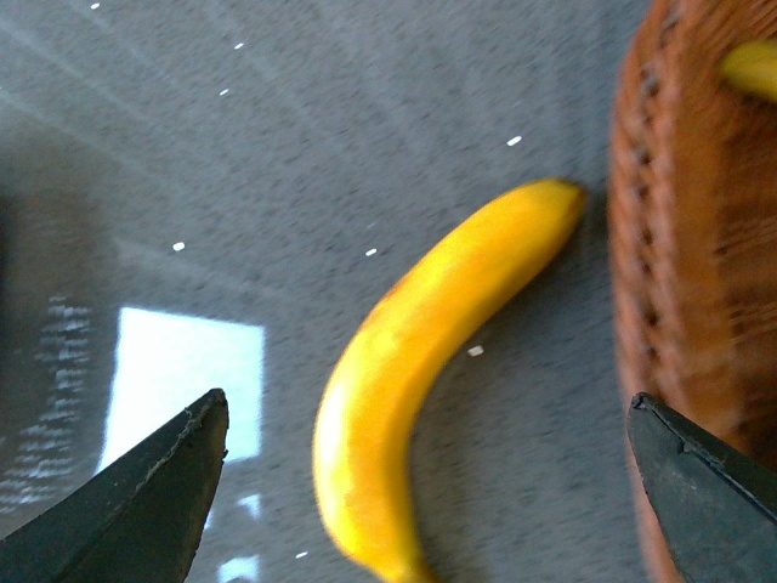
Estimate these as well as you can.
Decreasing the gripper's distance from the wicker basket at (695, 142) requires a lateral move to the right.
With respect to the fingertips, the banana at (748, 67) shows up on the right side of the frame.
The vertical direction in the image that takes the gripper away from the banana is down.
